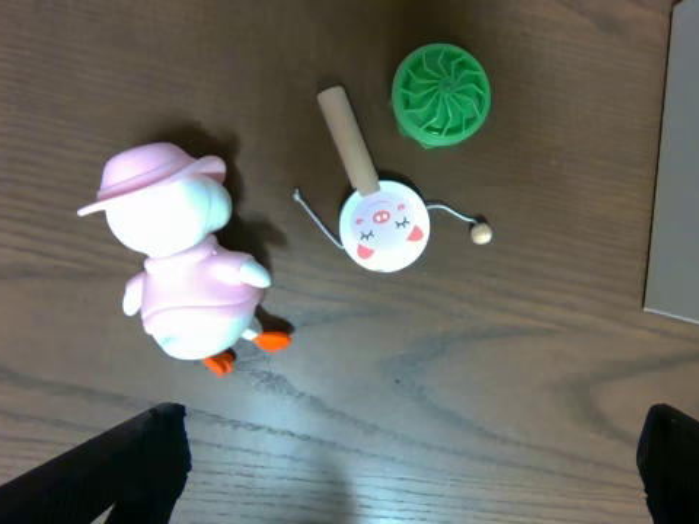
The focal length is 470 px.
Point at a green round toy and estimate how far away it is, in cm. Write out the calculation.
Position in the image: (440, 92)
Edge pixels: (441, 44), (441, 146)
Span in pixels = 146 - 44 = 102 px
Real span ≈ 5.1 cm
Distance = focal length × real span / span in pixels = 470 × 5.1 / 102 = 23.5 cm
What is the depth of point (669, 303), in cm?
26.9
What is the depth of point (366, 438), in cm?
27.5
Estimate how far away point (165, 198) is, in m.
0.203
